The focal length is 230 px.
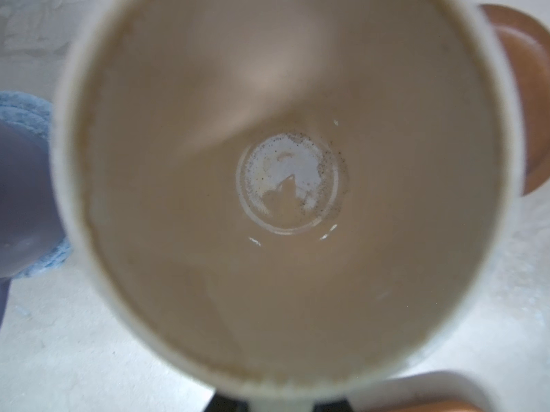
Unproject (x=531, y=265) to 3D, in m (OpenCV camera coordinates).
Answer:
(0.163, 0.035, 0.144)

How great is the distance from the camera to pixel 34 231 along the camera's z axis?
0.117 metres

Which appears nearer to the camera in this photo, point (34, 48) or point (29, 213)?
point (29, 213)

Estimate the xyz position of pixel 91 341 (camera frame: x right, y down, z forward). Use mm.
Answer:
(-112, 77, 146)

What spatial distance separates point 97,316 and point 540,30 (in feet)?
1.015

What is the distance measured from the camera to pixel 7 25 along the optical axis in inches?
5.62

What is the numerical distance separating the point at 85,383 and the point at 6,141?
13.5 cm

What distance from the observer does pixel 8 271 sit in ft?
0.382

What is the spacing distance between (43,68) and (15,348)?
162 mm

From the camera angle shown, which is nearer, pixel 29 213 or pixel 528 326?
pixel 29 213

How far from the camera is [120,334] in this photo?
14.6 cm

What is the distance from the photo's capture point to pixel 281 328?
6.2 centimetres

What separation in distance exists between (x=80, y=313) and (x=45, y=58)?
0.149 metres

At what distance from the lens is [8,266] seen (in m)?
0.114

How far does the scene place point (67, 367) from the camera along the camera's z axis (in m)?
0.146

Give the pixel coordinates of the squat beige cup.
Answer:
[285,196]

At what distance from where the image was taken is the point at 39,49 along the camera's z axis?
0.143 metres
